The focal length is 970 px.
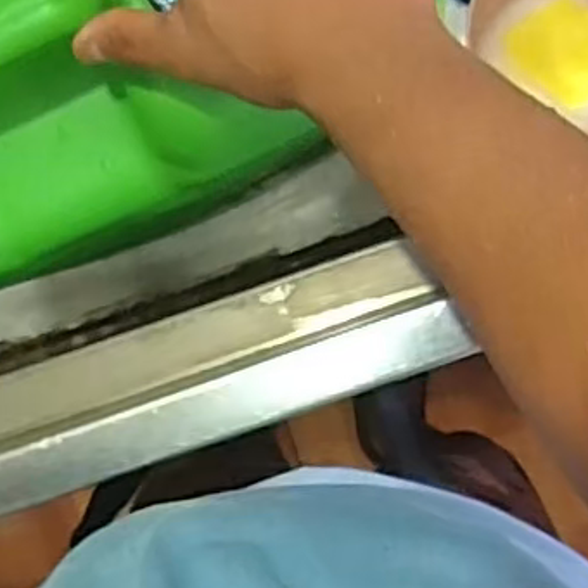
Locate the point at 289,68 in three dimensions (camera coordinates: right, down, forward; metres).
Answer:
(-0.002, -0.080, 0.341)

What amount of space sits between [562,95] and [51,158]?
392mm

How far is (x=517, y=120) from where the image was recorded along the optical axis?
0.301 m

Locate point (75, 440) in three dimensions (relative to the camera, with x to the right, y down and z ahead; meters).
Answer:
(-0.091, 0.060, 0.402)

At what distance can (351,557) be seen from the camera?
324 mm

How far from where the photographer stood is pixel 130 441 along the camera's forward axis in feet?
1.324

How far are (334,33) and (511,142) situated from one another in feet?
0.263

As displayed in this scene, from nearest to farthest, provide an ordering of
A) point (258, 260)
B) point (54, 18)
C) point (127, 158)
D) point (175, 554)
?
point (175, 554) → point (54, 18) → point (127, 158) → point (258, 260)

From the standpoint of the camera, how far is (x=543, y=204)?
28.4cm

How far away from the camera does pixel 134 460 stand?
0.404 metres

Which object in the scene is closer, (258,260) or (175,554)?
(175,554)

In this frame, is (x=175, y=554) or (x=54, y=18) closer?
(x=175, y=554)

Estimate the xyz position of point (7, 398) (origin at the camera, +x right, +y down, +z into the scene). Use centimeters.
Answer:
(-12.7, 4.6, 42.9)

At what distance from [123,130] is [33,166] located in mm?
45

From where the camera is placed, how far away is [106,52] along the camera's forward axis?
383mm

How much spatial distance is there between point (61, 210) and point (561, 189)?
25.4cm

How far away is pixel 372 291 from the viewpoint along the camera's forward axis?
1.368ft

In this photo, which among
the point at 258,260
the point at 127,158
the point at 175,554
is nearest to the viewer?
the point at 175,554

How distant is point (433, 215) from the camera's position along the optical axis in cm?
30.4

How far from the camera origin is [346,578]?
314mm

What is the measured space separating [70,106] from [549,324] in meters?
0.265
